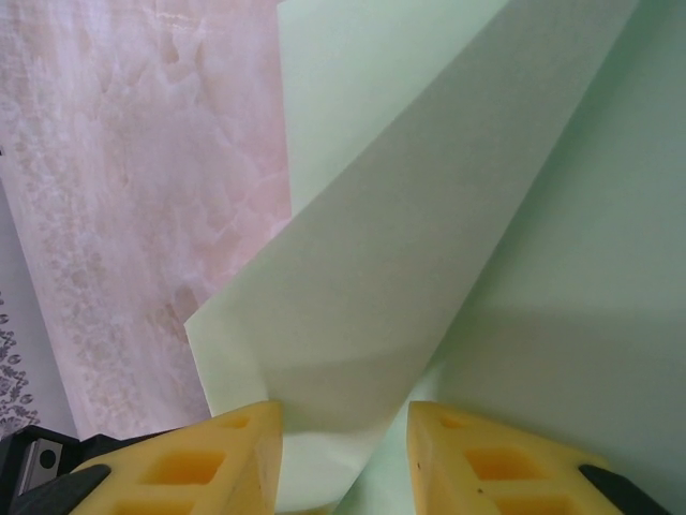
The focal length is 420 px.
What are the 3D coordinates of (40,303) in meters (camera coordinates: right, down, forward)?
(-0.375, 0.051, 0.516)

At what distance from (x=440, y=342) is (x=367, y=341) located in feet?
0.052

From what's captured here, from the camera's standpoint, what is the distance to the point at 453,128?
74 mm

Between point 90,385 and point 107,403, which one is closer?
point 107,403

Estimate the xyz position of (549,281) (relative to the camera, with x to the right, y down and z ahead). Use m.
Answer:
(0.035, 0.003, 0.071)

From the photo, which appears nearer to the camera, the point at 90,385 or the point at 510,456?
the point at 510,456

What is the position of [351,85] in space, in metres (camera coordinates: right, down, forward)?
(0.002, -0.038, 0.091)

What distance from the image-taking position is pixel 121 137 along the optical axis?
195mm

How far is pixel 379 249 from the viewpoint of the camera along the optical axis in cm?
8.7

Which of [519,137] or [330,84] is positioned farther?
[330,84]

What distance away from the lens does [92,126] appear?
0.728 ft

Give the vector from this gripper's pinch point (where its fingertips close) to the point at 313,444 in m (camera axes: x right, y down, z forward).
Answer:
(-0.008, 0.011, 0.014)

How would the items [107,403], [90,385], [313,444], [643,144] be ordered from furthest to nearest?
1. [90,385]
2. [107,403]
3. [313,444]
4. [643,144]

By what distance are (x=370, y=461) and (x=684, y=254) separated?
90 millimetres

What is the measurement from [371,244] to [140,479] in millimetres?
57

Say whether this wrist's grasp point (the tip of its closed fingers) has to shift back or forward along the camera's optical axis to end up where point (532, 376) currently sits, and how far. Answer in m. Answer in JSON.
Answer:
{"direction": "back", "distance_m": 0.017}

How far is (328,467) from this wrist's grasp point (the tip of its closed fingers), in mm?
29

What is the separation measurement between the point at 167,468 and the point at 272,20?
101 mm

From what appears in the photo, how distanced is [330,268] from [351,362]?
0.022m

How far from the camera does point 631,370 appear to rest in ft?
0.212

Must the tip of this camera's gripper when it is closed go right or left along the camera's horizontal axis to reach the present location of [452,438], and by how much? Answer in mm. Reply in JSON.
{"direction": "right", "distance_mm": 18}

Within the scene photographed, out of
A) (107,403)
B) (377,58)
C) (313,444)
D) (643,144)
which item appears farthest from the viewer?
(107,403)

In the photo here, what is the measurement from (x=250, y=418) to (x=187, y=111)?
112mm

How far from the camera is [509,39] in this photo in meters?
0.065

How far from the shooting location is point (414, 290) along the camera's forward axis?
87 millimetres

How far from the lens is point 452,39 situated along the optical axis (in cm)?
7.3

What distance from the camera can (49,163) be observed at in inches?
12.24
